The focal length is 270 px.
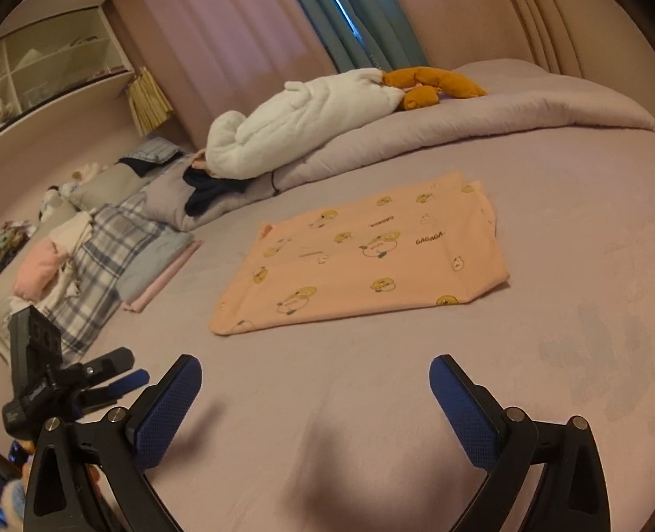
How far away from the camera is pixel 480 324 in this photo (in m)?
0.184

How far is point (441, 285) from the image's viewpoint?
0.756ft

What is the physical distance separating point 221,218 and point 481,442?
0.846 metres

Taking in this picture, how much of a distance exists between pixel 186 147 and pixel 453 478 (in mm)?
1873

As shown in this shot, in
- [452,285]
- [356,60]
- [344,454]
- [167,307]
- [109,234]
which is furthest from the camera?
[356,60]

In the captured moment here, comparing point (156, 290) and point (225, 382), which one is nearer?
point (225, 382)

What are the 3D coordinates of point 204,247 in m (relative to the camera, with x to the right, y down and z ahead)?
(-0.320, -0.051, 0.653)

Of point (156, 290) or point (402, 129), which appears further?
point (156, 290)

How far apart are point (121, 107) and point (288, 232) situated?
1.764 m

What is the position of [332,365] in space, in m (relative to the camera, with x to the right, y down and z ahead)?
(0.004, 0.084, 0.219)

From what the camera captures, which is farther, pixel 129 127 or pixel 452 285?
pixel 129 127

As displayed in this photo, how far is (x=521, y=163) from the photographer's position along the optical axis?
1.075 feet

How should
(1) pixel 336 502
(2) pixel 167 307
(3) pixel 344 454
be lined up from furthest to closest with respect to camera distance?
(2) pixel 167 307 > (3) pixel 344 454 > (1) pixel 336 502

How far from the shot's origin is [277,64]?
1.099 m

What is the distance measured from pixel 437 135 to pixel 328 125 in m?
0.254

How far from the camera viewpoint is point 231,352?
0.289 m

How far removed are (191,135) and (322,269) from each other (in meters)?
1.619

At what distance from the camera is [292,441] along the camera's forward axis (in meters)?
0.173

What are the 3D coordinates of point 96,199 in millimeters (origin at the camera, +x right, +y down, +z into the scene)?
(-1071, -329, 896)

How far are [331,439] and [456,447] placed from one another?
8.8cm

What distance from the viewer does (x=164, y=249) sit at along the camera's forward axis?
2.034ft

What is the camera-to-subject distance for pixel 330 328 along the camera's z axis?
0.255m

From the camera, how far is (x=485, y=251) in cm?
21.3
